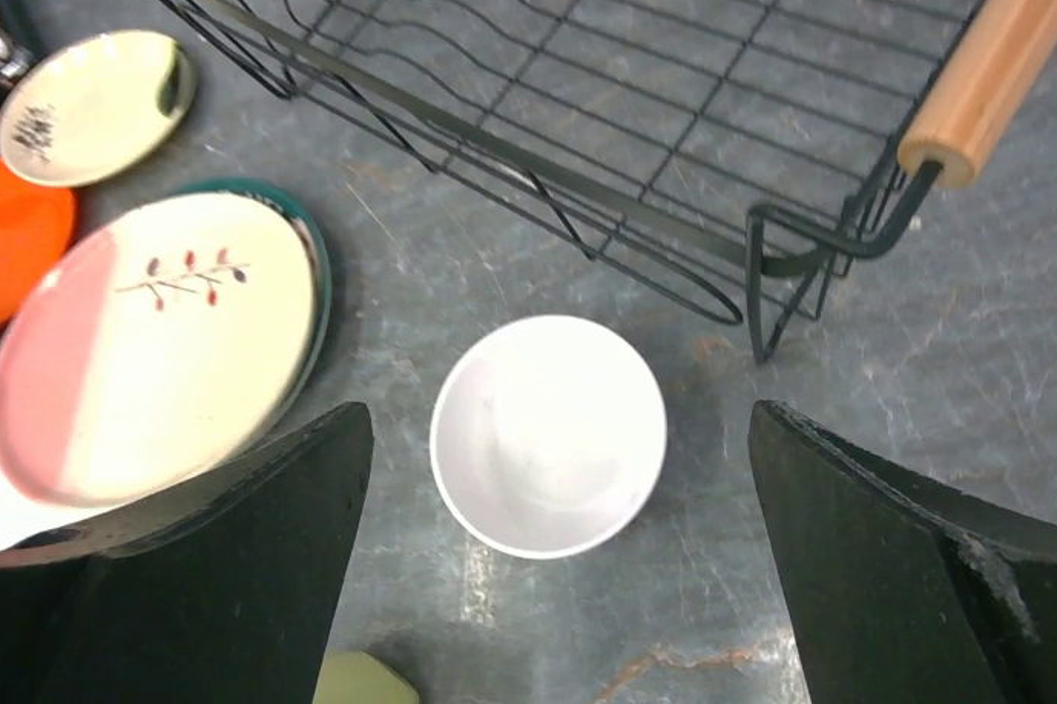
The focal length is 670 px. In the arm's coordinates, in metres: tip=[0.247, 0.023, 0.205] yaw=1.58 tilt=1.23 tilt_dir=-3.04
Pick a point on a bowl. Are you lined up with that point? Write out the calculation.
Bowl: pixel (548, 428)
Going straight down, the gripper lands at: (647, 486)
Gap right in the picture ≈ -0.057 m
Gap up in the picture ≈ 0.036 m
Picture right, in the arm's axes = (cos(yaw), sin(yaw)) = (cos(1.58), sin(1.58)) = (-0.009, 1.000)
Picture up, in the arm's axes = (-sin(yaw), cos(yaw)) = (-1.000, -0.009)
Move = gap right × picture right + gap up × picture up = -0.057 × (-0.009, 1.000) + 0.036 × (-1.000, -0.009) = (-0.035, -0.057) m
Goal = tip + move = (0.247, 0.023) + (-0.035, -0.057) = (0.212, -0.034) m
Distance to move = √((-0.035)² + (-0.057)²) = 0.067 m
Lined up (within 0.02 m)? 0.067 ≥ 0.02, so no
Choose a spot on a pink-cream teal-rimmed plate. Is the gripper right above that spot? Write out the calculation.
Pink-cream teal-rimmed plate: pixel (146, 365)
Going straight down, the gripper lands at: (647, 486)
Gap right in the picture ≈ -0.297 m
Gap up in the picture ≈ 0.079 m
Picture right, in the arm's axes = (cos(yaw), sin(yaw)) = (cos(1.58), sin(1.58)) = (-0.009, 1.000)
Picture up, in the arm's axes = (-sin(yaw), cos(yaw)) = (-1.000, -0.009)
Move = gap right × picture right + gap up × picture up = -0.297 × (-0.009, 1.000) + 0.079 × (-1.000, -0.009) = (-0.076, -0.298) m
Goal = tip + move = (0.247, 0.023) + (-0.076, -0.298) = (0.171, -0.275) m
Distance to move = √((-0.076)² + (-0.298)²) = 0.308 m
Lined up (within 0.02 m)? 0.308 ≥ 0.02, so no
